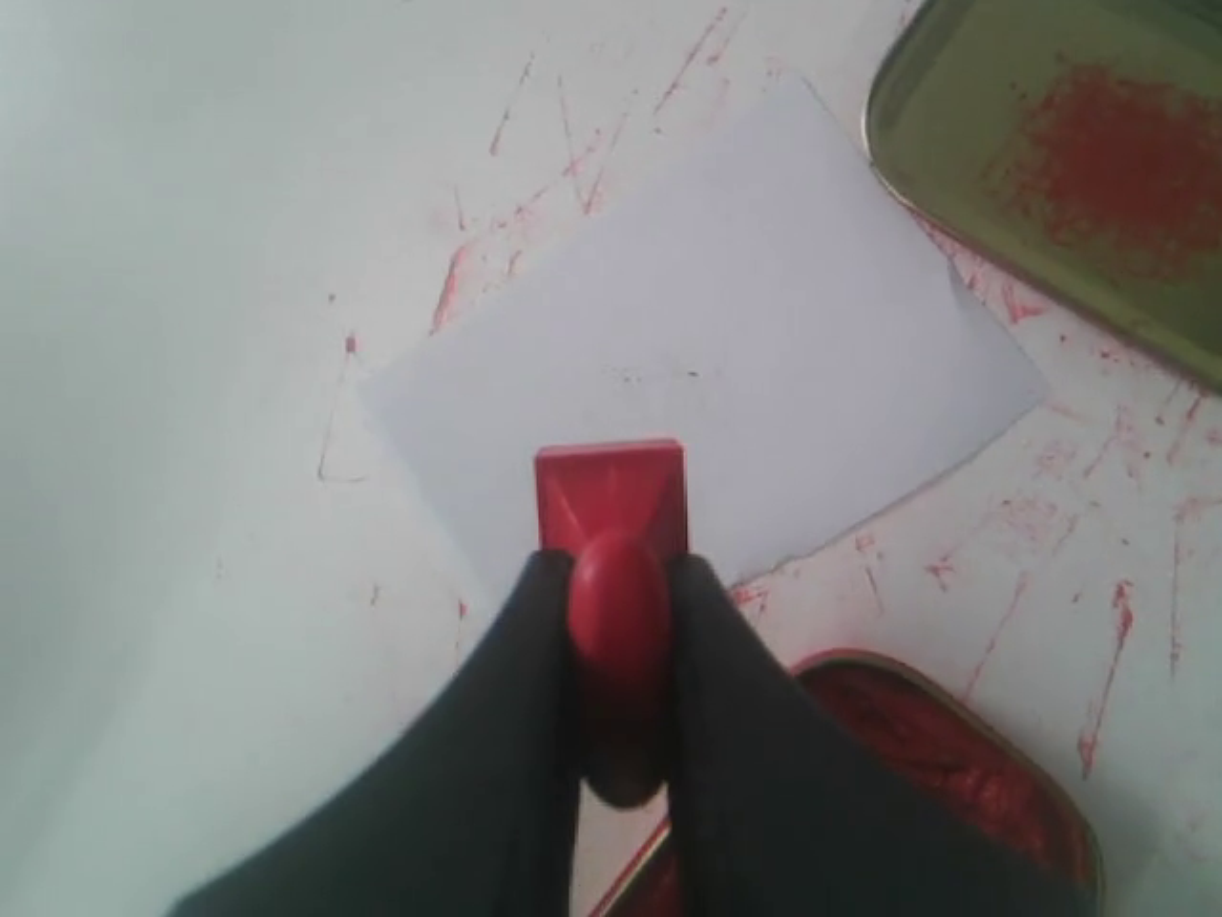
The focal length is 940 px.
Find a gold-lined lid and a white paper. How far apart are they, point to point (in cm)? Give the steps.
Gold-lined lid: pixel (1068, 172), depth ≈ 23.9 cm
White paper: pixel (766, 323), depth ≈ 24.7 cm
Offset in the image plane ≈ 8.3 cm
Depth offset = 24.7 - 23.9 = 0.8 cm
Straight-line distance = sqrt(offset in the image plane^2 + depth offset^2) = sqrt(8.3^2 + 0.8^2) = 8.3 cm
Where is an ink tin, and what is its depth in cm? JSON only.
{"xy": [955, 744], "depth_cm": 21.8}
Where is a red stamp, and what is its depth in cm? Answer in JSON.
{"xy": [611, 507], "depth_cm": 11.5}
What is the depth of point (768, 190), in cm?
25.1
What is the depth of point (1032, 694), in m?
0.226
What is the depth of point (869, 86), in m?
0.250
